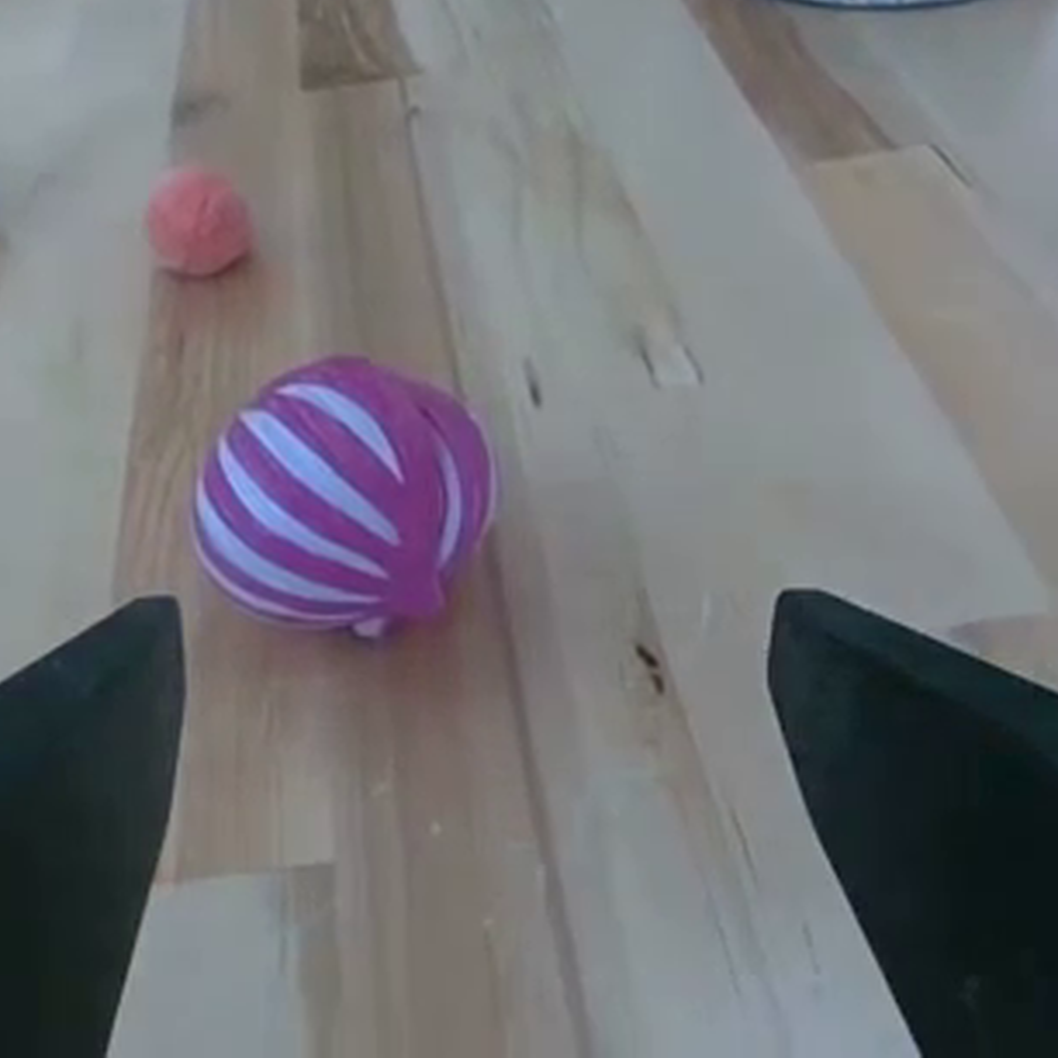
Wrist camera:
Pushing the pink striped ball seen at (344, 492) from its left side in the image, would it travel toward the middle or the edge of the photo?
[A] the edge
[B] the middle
[B] the middle
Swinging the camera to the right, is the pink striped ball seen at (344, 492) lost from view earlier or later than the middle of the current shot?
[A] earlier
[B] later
[A] earlier
